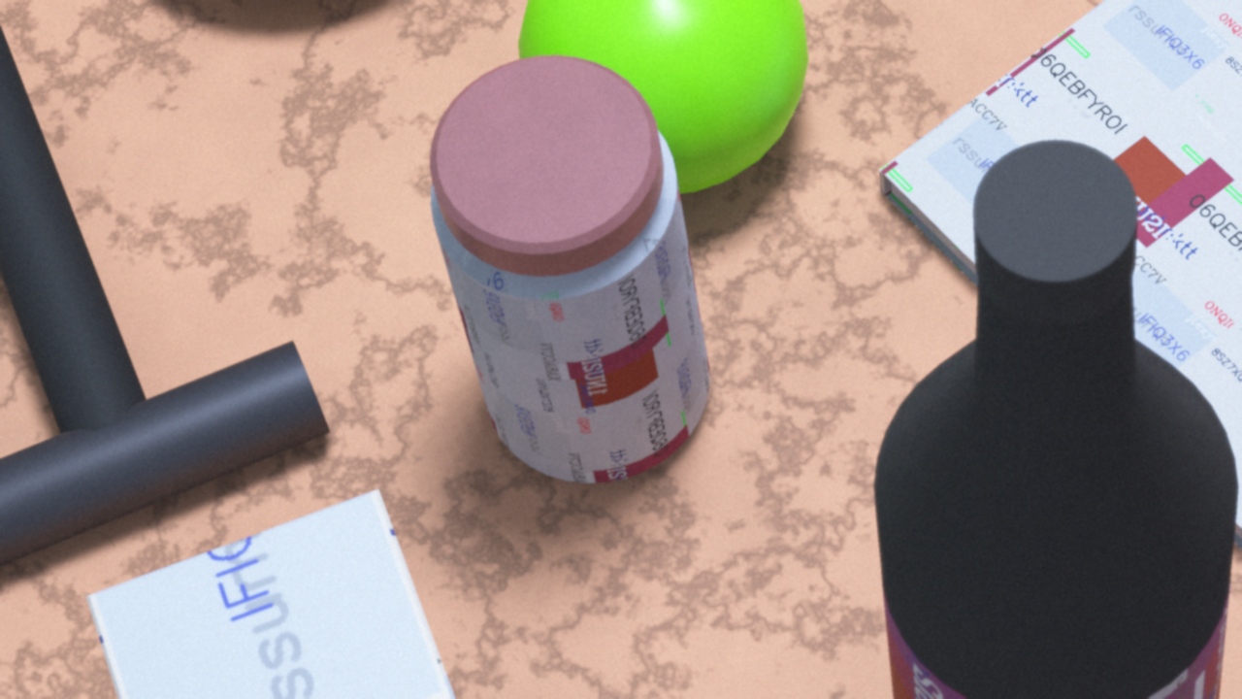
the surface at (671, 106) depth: 98.9 centimeters.
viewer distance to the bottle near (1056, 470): 73.7 centimeters.
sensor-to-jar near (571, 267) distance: 90.2 centimeters.
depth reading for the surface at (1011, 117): 103.1 centimeters.
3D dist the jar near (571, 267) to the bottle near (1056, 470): 19.6 centimeters.
